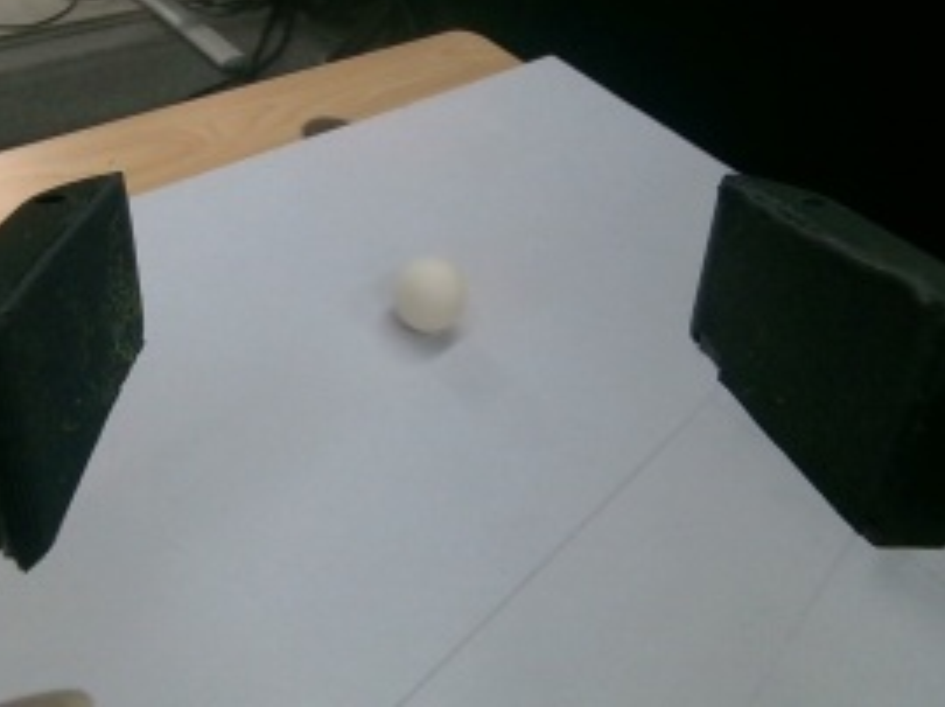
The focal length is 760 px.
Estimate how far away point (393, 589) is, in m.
0.31
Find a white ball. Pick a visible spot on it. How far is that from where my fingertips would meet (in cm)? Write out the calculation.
Where the fingertips would meet: pixel (403, 254), depth ≈ 10.8 cm
White ball: pixel (428, 278), depth ≈ 39.6 cm
Forward = object depth - fingertip depth = 39.6 - 10.8 = 28.8 cm
Right of the fingertips ≈ 2.5 cm
Down from the fingertips ≈ 0.0 cm
Distance = sqrt(forward^2 + right^2 + down^2) = sqrt(28.8^2 + 2.5^2 + 0.0^2) = 28.9 cm
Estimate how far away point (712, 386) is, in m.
0.43
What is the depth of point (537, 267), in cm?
48.0
